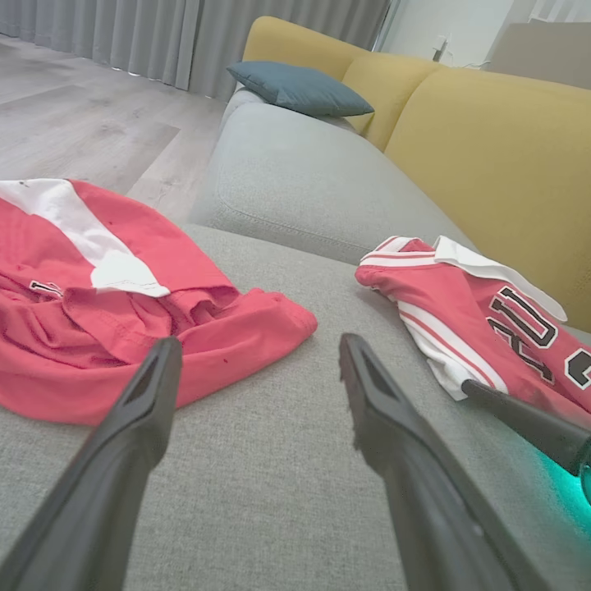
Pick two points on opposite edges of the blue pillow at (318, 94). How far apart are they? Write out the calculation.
Real span ≈ 64.4 cm
Endpoints: (229, 66), (372, 111)
Span in pixels = sqrt((372 - 229)^2 + (111 - 66)^2) = 150 px
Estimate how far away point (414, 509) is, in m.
0.064
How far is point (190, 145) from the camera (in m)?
2.032
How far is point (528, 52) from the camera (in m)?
1.360
